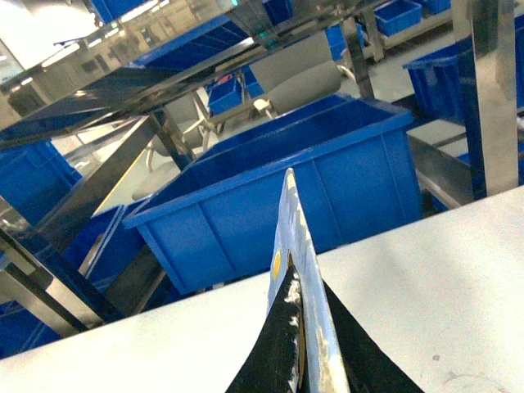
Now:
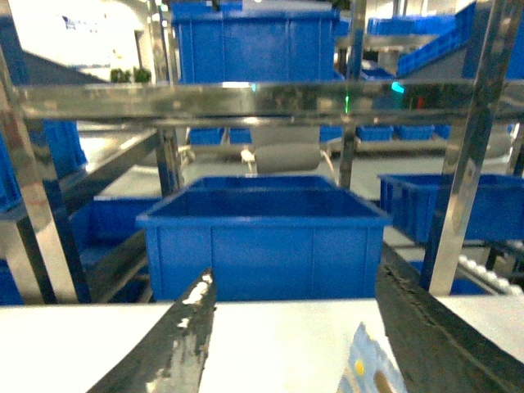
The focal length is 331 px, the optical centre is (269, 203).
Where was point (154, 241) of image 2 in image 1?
[151, 237]
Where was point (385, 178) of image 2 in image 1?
[411, 65]
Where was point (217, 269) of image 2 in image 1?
[226, 244]
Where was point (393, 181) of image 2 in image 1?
[421, 64]
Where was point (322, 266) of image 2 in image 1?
[341, 201]
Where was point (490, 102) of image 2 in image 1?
out of view
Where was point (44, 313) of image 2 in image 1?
[74, 341]
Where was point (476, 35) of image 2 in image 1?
out of view
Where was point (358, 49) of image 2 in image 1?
out of view
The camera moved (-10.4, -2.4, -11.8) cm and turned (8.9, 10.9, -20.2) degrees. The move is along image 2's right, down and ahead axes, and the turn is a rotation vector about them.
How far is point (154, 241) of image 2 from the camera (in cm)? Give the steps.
Same point in image 1: (151, 237)
Lens distortion: small
Without the rotation = (151, 237) rotated by (-8.9, -10.9, 20.2) degrees = (57, 235)
Disparity in x = 57 - 154 = -97 px
Pixels from centre = 57 - 269 = -212 px
Depth = (focal length * move right - pixels from centre * move ahead) / disparity = (331 * (-10.4) - (-212) * (-11.8)) / (-97) = (-3442.4 - 2501.6) / (-97) = -5944 / (-97) = 61.3 cm
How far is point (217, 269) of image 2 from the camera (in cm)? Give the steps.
Same point in image 1: (226, 244)
Lens distortion: small
Without the rotation = (226, 244) rotated by (-8.9, -10.9, 20.2) degrees = (136, 269)
Disparity in x = 136 - 217 = -81 px
Pixels from centre = 136 - 269 = -133 px
Depth = (focal length * move right - pixels from centre * move ahead) / disparity = (331 * (-10.4) - (-133) * (-11.8)) / (-81) = (-3442.4 - 1569.4) / (-81) = -5011.8 / (-81) = 61.9 cm
